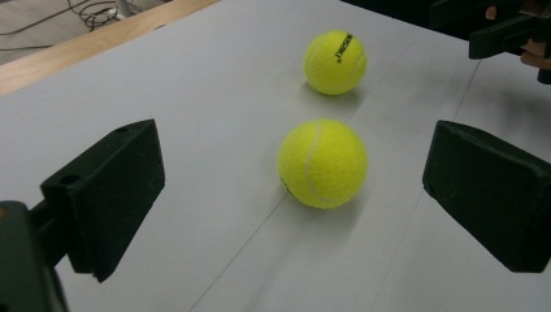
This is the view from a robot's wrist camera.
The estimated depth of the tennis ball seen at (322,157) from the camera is 18.3 cm.
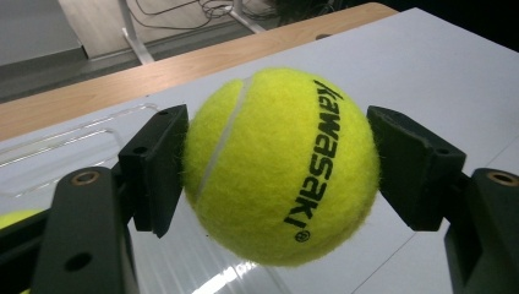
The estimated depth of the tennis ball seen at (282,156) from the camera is 7.5 cm.
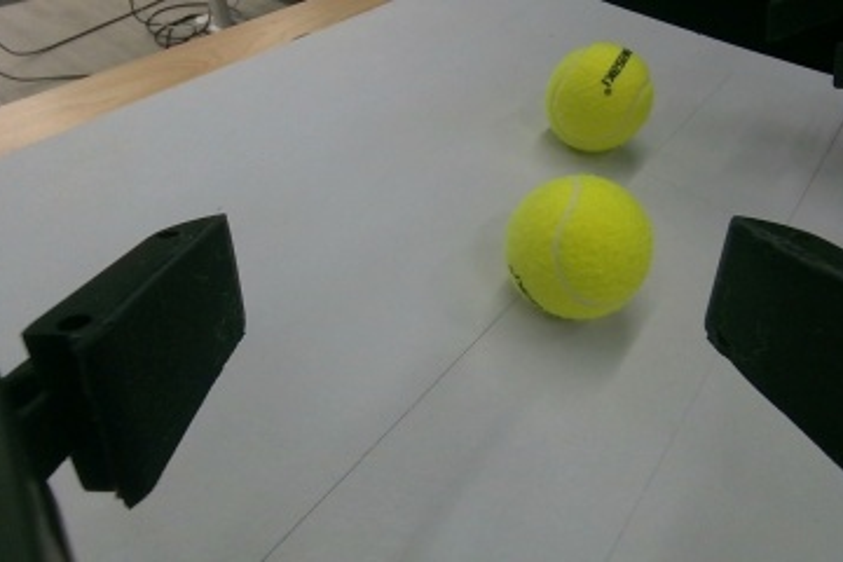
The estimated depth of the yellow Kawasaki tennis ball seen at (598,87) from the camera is 29.9 cm.
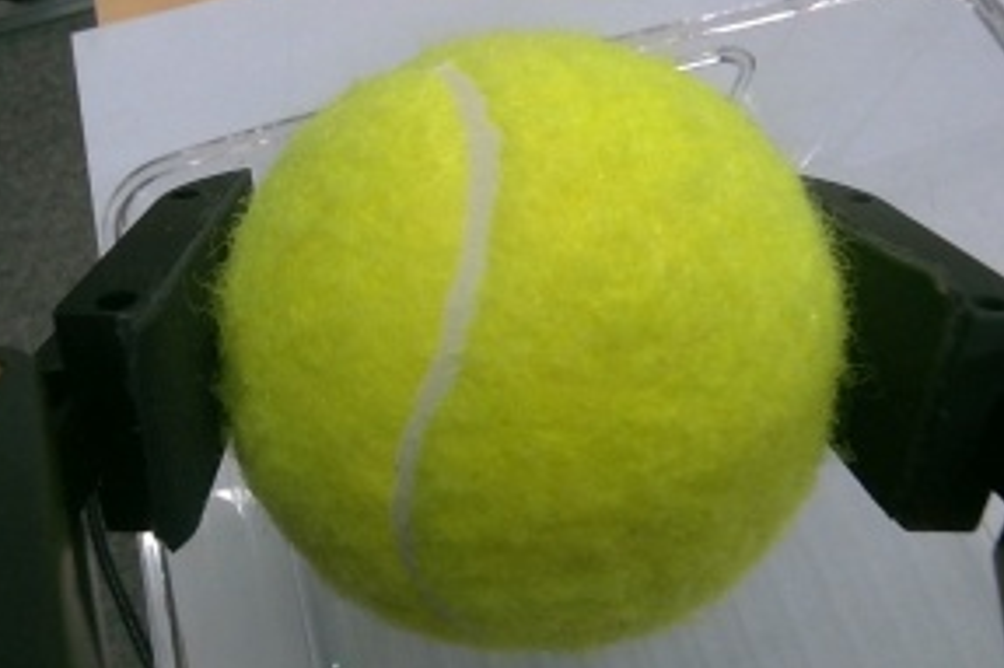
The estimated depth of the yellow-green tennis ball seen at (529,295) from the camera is 6.8 cm.
